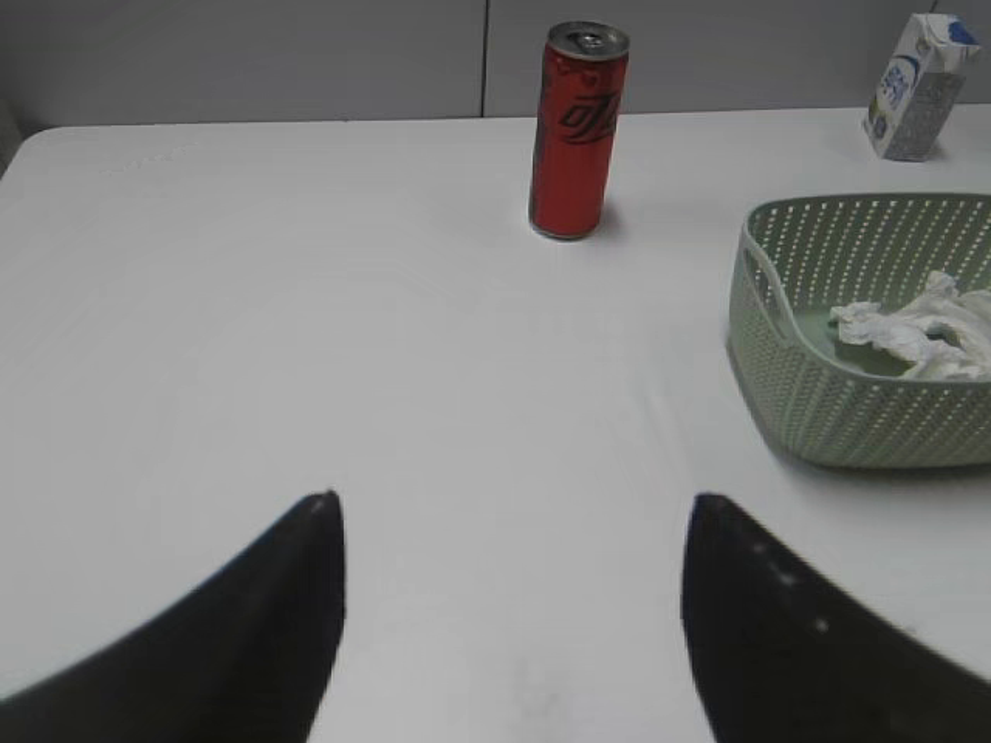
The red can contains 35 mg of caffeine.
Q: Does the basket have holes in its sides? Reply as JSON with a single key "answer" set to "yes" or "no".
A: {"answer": "yes"}
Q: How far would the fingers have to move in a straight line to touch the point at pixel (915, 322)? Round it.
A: 43 centimetres
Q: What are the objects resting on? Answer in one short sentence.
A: They are resting on a plain white tabletop.
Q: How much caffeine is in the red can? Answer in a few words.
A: 35 mg of caffeine
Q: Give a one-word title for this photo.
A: Tabletop
